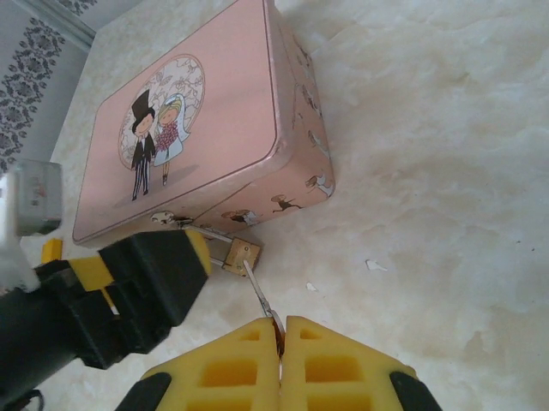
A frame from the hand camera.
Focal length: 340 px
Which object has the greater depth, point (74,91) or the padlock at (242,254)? point (74,91)
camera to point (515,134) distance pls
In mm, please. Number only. 217
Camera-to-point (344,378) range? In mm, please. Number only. 72
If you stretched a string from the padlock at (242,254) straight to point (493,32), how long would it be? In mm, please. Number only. 258
